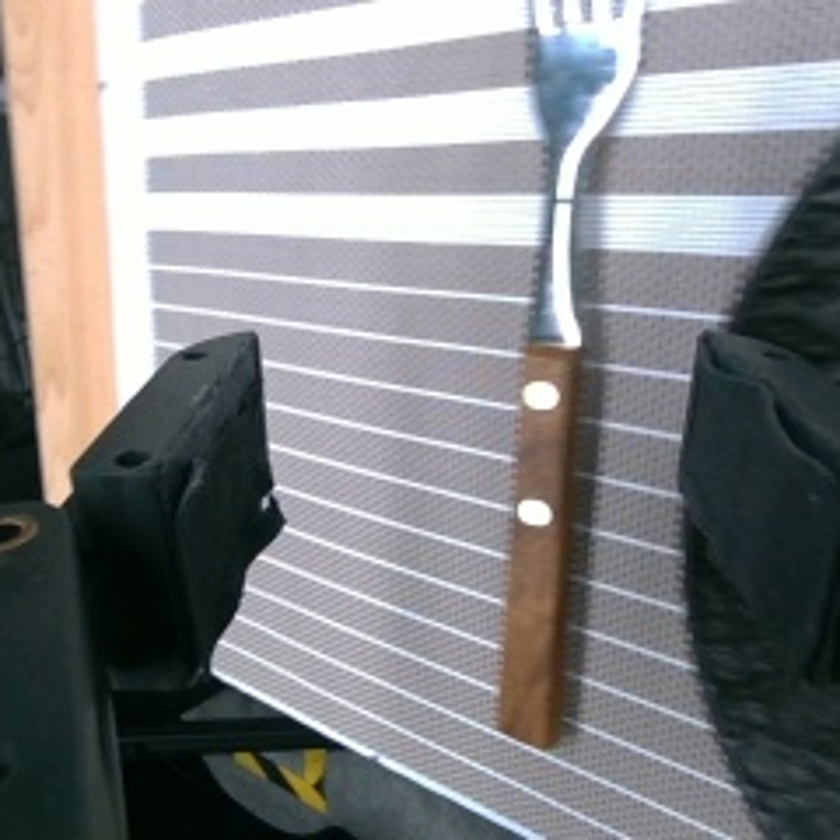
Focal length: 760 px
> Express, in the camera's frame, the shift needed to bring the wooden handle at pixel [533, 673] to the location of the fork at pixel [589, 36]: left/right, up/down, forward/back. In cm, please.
Right: 0.7 cm; up: 13.9 cm; back: 2.9 cm
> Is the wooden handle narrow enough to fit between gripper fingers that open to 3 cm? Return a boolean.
True
